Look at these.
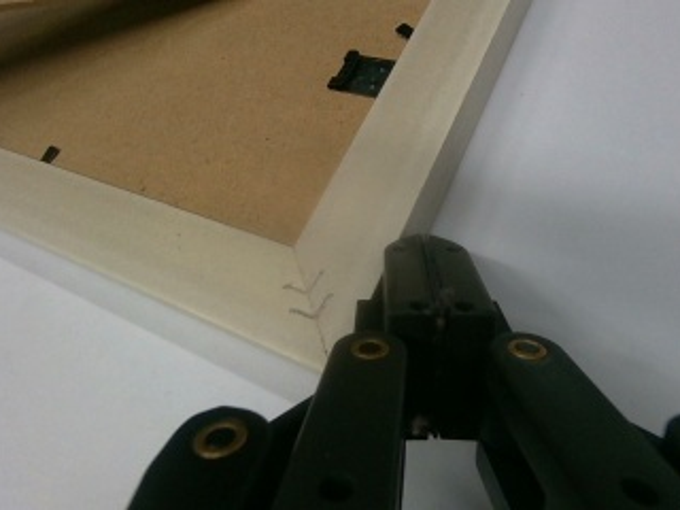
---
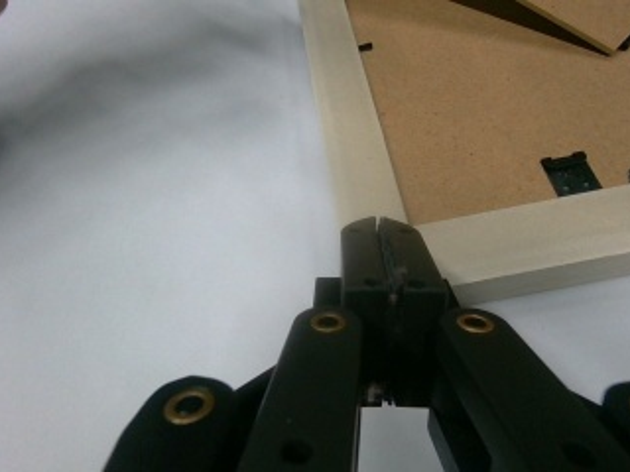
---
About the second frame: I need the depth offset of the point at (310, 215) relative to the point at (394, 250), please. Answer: 77 mm.
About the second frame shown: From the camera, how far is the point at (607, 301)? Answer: 123 mm.
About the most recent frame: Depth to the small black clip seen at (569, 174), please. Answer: 148 mm.
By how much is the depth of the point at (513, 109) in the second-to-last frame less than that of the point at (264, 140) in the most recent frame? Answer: 62 mm.
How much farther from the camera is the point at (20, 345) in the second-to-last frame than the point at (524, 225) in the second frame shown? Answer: 28 mm.
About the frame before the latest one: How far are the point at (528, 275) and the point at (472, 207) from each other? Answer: 25 mm.
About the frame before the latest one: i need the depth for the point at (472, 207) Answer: 123 mm.
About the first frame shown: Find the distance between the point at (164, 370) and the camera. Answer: 127 mm.
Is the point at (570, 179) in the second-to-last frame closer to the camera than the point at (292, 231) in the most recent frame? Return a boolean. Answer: True
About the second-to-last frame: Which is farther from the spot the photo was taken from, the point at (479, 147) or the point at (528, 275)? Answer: The point at (479, 147).
